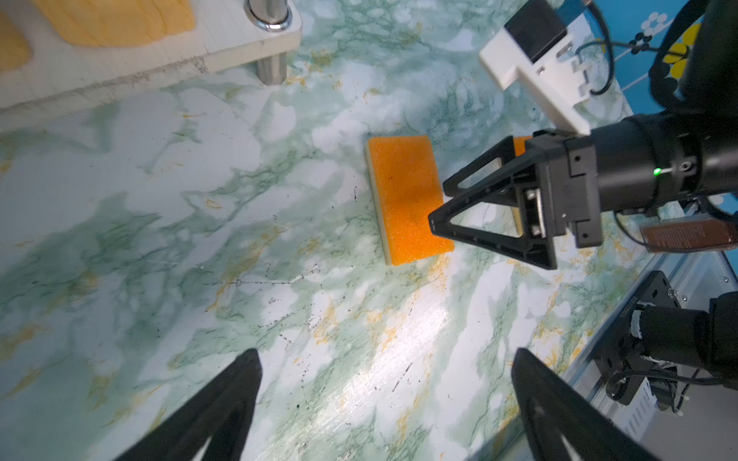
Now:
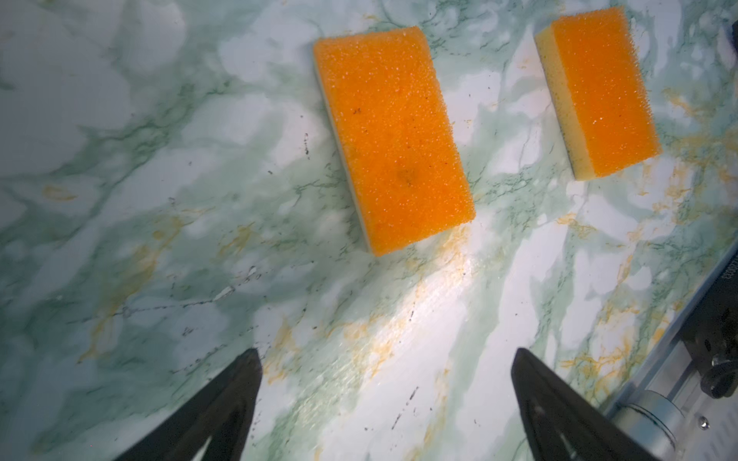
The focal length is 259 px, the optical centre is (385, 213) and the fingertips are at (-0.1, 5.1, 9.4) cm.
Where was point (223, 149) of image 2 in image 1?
[307, 190]
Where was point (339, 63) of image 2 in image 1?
[383, 150]
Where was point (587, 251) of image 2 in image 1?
[526, 285]
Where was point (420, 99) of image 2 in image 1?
[425, 175]
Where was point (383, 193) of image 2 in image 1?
[401, 227]
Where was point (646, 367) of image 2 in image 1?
[568, 375]
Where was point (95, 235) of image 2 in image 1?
[228, 232]
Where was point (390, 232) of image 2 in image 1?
[404, 251]
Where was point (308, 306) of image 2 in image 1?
[346, 295]
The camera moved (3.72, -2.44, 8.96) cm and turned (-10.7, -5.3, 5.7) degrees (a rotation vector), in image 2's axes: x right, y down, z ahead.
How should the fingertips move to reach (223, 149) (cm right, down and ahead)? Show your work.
Match in image 1: (307, 190)
Lens distortion: small
With the camera's turn undone = (307, 190) rotated by (10.7, 5.3, -5.7) degrees = (326, 148)
Parallax in x = 326 − 223 = 103 px
Pixels from centre = 326 − 385 = -59 px
Depth = (focal length × move right − pixels from centre × move ahead) ÷ parallax = (259 × 3.72 − (-59) × 8.96) ÷ 103 = (963.48 − (-528.64)) ÷ 103 = 1492.12 ÷ 103 = 14.5 cm
Right of the camera ≈ -9.1 cm
Down from the camera ≈ -3.4 cm
Offset = (right, down, depth) − fingertips = (-9.1, -3.4, 14.5) − (-0.1, 5.1, 9.4) = (-9.0, -8.5, 5.1) cm
Would the fingertips close on that exact spot? no
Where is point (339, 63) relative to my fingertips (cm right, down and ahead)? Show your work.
Match in image 1: (383, 150)
Lens distortion: small
With the camera's turn undone = (383, 150) rotated by (10.7, 5.3, -5.7) degrees = (398, 95)
Parallax in x = 398 − 339 = 59 px
Pixels from centre = 398 − 385 = 13 px
Depth = (focal length × move right − pixels from centre × move ahead) ÷ parallax = (259 × 3.72 − 13 × 8.96) ÷ 59 = (963.48 − 116.48) ÷ 59 = 847 ÷ 59 = 14.4 cm
Right of the camera ≈ -2.6 cm
Down from the camera ≈ -7.8 cm
Offset = (right, down, depth) − fingertips = (-2.6, -7.8, 14.4) − (-0.1, 5.1, 9.4) = (-2.5, -12.9, 5.0) cm
Would the fingertips close on that exact spot? no
